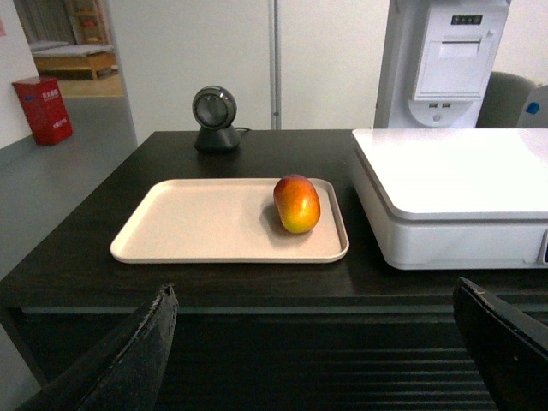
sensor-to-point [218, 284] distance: 0.395 m.
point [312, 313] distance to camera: 0.387 m.
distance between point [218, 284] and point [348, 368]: 0.188 m.
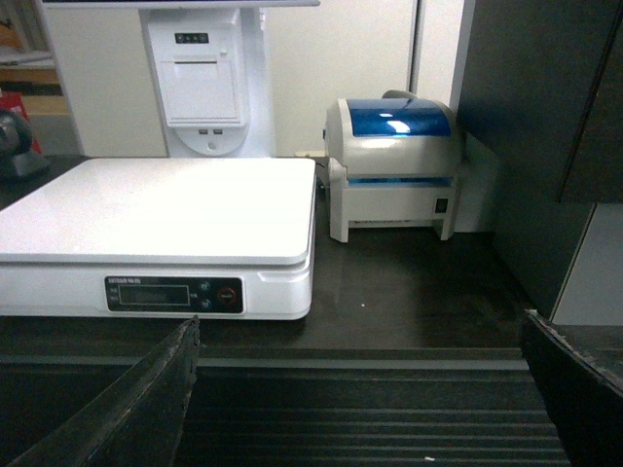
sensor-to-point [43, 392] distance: 0.404 m.
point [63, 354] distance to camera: 0.382 m.
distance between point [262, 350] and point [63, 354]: 0.193 m.
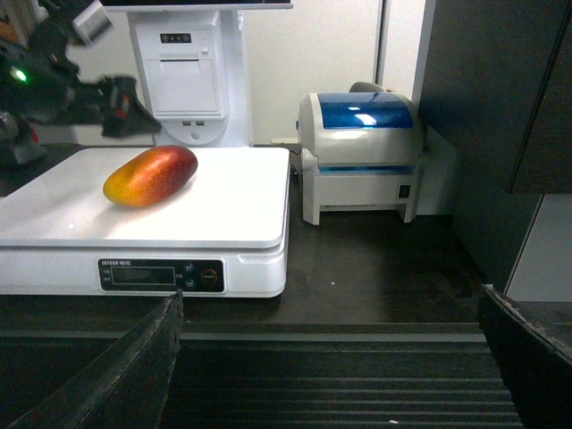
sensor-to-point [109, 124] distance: 0.327 m.
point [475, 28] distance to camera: 0.341 m.
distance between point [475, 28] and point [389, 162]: 0.198 m.
